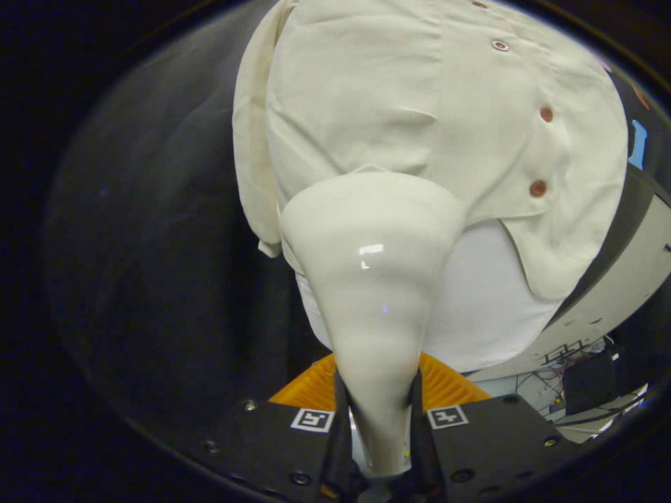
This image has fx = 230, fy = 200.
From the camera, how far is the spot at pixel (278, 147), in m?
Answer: It's roughly 0.161 m from the lens.
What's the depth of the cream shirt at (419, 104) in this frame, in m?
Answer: 0.120 m.
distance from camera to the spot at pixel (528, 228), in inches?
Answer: 5.7 in or so.
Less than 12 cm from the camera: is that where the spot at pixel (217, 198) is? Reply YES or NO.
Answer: NO
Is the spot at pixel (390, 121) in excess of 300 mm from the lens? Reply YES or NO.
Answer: NO
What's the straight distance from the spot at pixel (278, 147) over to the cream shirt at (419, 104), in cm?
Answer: I'd say 11.1 cm.
